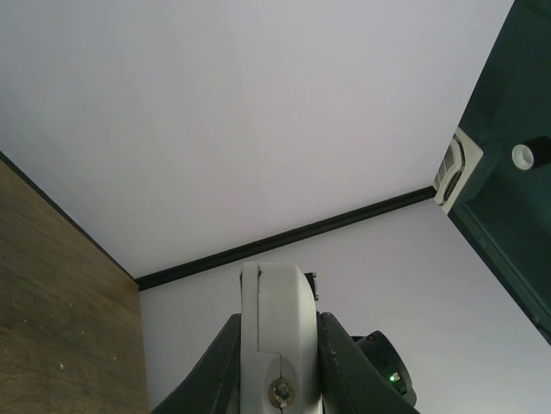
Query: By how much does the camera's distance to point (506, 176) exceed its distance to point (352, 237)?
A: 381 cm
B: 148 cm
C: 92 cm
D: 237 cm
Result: B
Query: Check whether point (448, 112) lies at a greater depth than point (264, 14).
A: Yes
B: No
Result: A
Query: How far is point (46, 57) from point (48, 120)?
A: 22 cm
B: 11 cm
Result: B
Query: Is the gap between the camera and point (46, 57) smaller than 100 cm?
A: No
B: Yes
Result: B
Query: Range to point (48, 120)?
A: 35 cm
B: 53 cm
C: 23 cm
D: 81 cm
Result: B
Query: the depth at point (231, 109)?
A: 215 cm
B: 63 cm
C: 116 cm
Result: B
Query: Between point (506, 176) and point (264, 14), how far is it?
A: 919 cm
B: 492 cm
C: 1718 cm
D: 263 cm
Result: D
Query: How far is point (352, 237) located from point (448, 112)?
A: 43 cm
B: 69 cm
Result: A
